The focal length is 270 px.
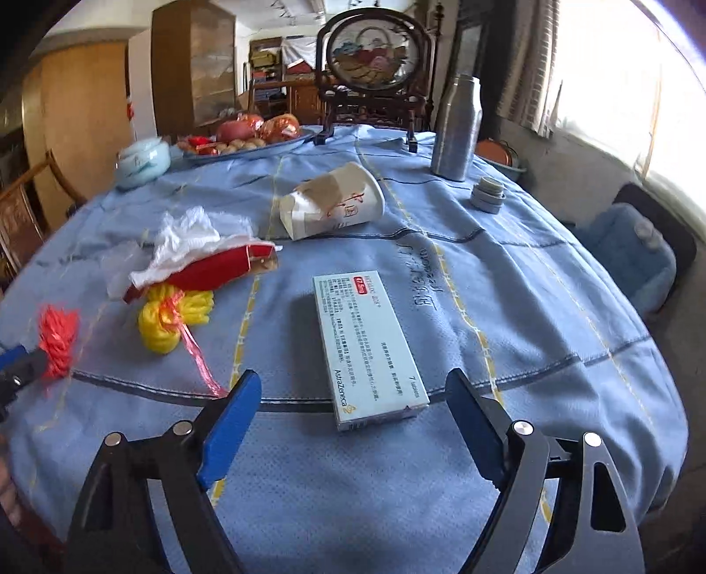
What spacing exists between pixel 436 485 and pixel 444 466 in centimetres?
1.2

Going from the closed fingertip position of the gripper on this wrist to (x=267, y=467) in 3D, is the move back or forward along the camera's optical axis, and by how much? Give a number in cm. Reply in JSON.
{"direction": "back", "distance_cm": 2.1}

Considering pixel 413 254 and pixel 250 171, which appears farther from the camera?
pixel 250 171

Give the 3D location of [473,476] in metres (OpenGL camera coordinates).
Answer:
(0.060, -0.088, -0.106)

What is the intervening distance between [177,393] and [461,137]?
481 mm

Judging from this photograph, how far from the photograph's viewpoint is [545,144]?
946 millimetres

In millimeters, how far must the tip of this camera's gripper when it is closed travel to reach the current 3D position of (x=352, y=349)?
17

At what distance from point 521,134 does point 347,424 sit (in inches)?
66.24

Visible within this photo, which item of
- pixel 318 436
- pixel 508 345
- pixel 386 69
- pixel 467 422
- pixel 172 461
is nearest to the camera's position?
pixel 172 461

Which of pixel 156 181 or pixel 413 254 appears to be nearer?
pixel 413 254

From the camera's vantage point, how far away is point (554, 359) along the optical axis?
0.488ft

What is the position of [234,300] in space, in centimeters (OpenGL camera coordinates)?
(-8.8, 0.0, -18.6)

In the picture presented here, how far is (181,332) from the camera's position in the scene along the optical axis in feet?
0.43

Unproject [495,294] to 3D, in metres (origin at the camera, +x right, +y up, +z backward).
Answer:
(0.117, 0.006, -0.204)

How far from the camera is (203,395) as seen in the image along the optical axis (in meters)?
0.13

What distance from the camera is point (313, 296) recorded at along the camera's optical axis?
0.19 meters

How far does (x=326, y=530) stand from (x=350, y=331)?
105mm

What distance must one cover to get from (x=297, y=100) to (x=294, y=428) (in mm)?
1335

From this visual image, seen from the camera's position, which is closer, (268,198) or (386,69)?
(268,198)

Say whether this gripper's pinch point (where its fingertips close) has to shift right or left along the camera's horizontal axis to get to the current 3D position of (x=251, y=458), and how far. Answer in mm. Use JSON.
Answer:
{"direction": "left", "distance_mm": 52}

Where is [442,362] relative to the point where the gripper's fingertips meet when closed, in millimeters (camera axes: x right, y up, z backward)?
(52, 0, -26)

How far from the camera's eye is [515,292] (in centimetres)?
19.8

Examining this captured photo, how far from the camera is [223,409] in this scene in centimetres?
7.9

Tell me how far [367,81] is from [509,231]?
0.46 meters

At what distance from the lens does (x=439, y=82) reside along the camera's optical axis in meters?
1.60

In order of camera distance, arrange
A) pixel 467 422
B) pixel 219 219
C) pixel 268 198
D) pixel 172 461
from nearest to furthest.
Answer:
pixel 172 461 → pixel 467 422 → pixel 219 219 → pixel 268 198

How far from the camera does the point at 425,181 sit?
1.260 ft
